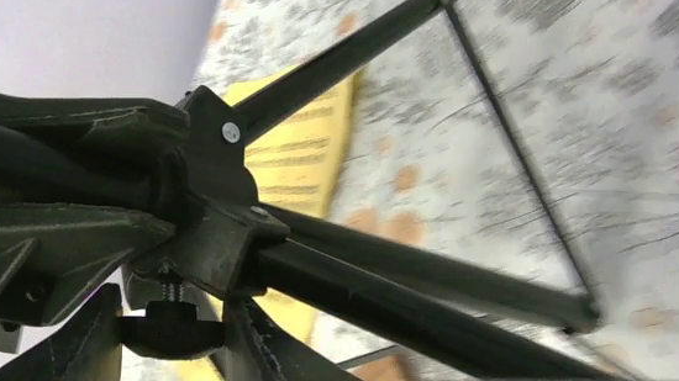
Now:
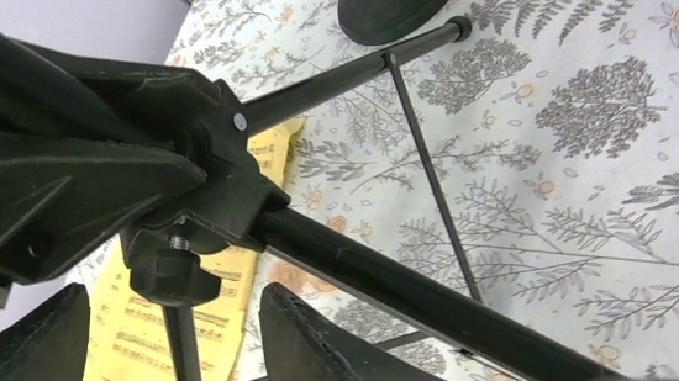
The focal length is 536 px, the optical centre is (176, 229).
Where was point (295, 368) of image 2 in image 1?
on the gripper
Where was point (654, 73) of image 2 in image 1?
out of view
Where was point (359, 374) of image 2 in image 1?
on the gripper
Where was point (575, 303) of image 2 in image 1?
out of view
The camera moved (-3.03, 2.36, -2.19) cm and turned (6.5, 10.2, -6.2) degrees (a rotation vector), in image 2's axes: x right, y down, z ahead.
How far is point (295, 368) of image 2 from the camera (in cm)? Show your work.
In image 1: it moves with the camera, so can't triangulate
Depth by eye ≈ 10.7 cm
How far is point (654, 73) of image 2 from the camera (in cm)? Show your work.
In image 1: out of view, so can't triangulate
Depth by eye ≈ 29.2 cm
